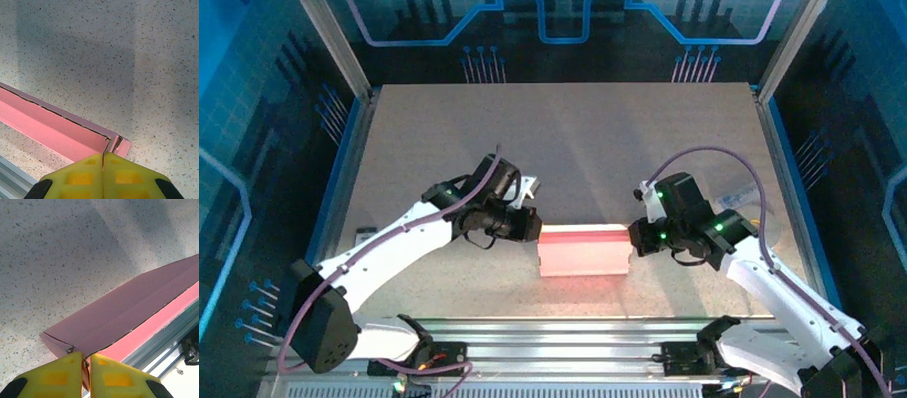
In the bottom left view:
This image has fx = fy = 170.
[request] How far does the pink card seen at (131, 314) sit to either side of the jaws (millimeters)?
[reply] Right: 33 millimeters
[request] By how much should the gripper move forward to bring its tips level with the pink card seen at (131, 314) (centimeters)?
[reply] Approximately 3.7 centimeters
